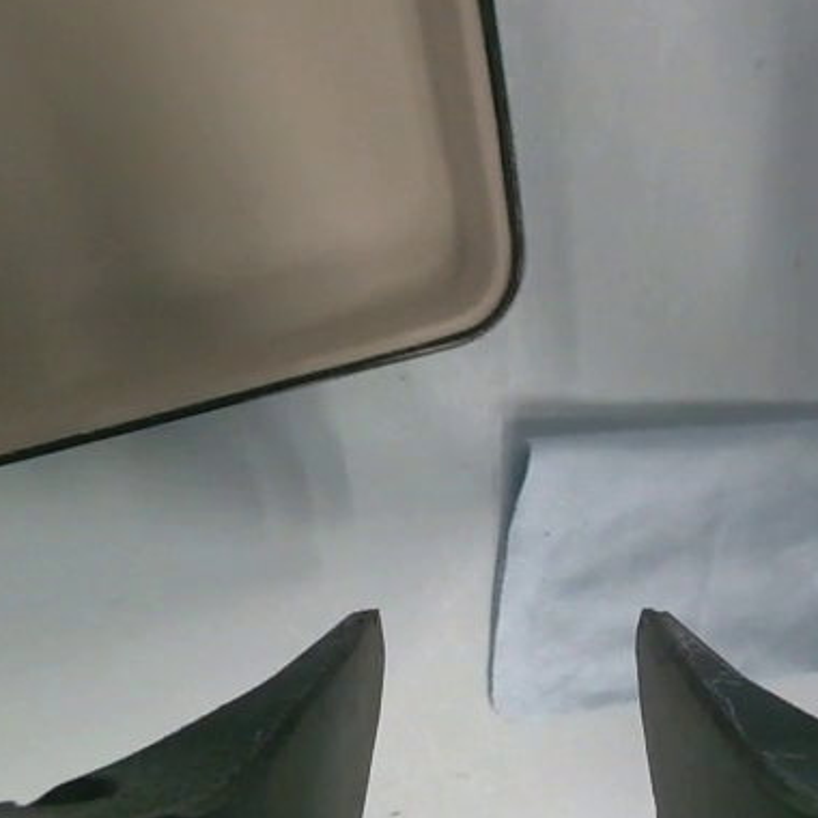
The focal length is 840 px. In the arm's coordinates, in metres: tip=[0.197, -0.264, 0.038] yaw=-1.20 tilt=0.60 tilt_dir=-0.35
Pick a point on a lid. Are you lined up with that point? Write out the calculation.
Lid: at (113, 212)
Where the gripper would land, going straight down: (448, 545)
Offset right in the image ≈ -0.051 m
Offset up in the image ≈ 0.068 m
Image right, in the arm's axes = (cos(yaw), sin(yaw)) = (cos(-1.20), sin(-1.20)) = (0.362, -0.932)
Image up, in the arm's axes = (-sin(yaw), cos(yaw)) = (0.932, 0.362)
Move = offset right · image right + offset up · image up = -0.051 · (0.362, -0.932) + 0.068 · (0.932, 0.362) = (0.045, 0.072) m
New position = tip + move = (0.197, -0.264) + (0.045, 0.072) = (0.242, -0.192) m
Distance to move = √(0.045² + 0.072²) = 0.085 m
Lined up (within 0.02 m)? 0.085 ≥ 0.02, so no
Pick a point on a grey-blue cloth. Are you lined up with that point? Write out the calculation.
Grey-blue cloth: at (754, 530)
Where the gripper would land, going straight down: (448, 545)
Offset right in the image ≈ 0.078 m
Offset up in the image ≈ -0.013 m
Image right, in the arm's axes = (cos(yaw), sin(yaw)) = (cos(-1.20), sin(-1.20)) = (0.362, -0.932)
Image up, in the arm's axes = (-sin(yaw), cos(yaw)) = (0.932, 0.362)
Move = offset right · image right + offset up · image up = 0.078 · (0.362, -0.932) + (-0.013) · (0.932, 0.362) = (0.016, -0.077) m
New position = tip + move = (0.197, -0.264) + (0.016, -0.077) = (0.213, -0.341) m
Distance to move = √(0.016² + (-0.077)²) = 0.079 m
Lined up (within 0.02 m)? 0.079 ≥ 0.02, so no
